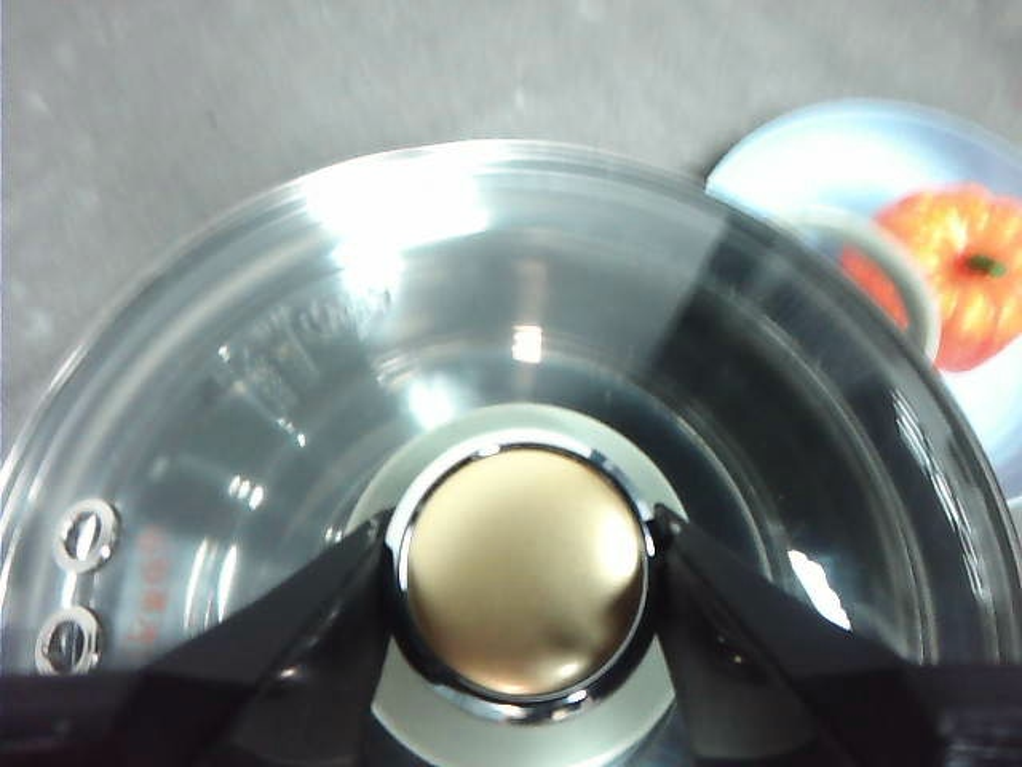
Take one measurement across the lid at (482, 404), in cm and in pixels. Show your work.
True size ≈ 22.4 cm
Edges: (42, 410), (947, 398)
Apparent size = √((947 − 42)² + (410 − 398)²) = 905 px
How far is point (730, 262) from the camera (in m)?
0.208
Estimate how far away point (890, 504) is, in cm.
19.0
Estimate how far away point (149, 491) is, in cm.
19.6
